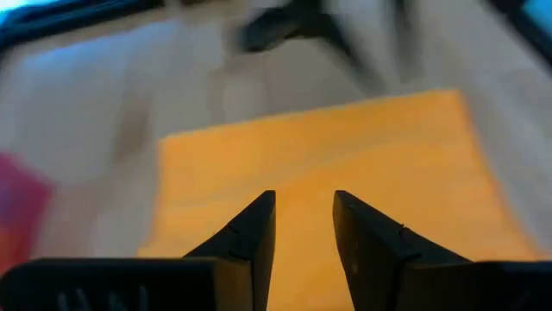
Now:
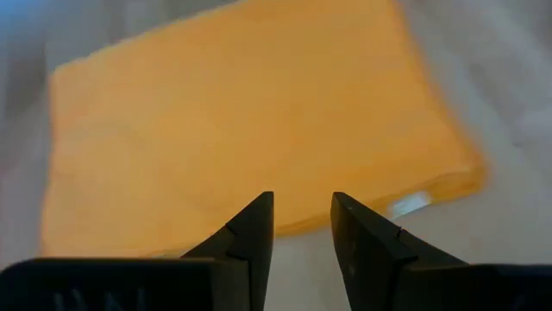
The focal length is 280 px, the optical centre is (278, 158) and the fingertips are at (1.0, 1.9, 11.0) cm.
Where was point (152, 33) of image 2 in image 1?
[250, 123]
